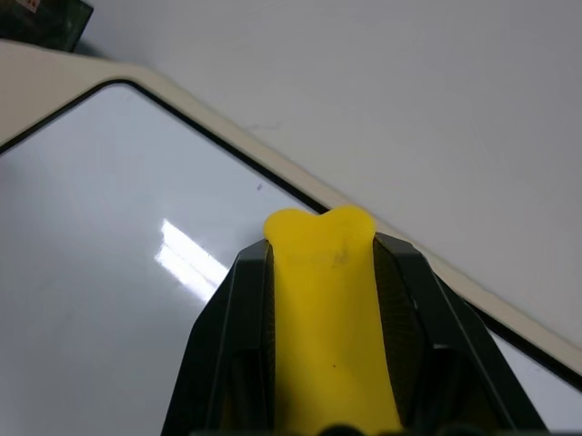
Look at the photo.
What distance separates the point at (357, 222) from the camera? 10.3cm
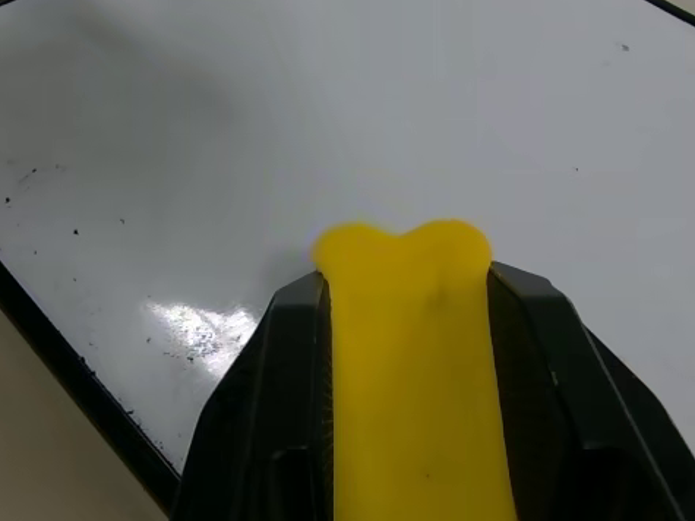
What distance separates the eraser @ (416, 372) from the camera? 8.9cm
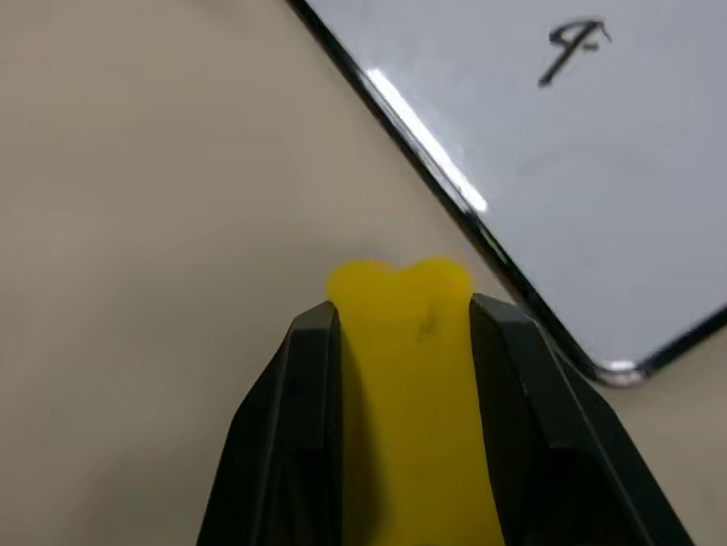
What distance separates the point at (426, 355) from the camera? 8.9cm
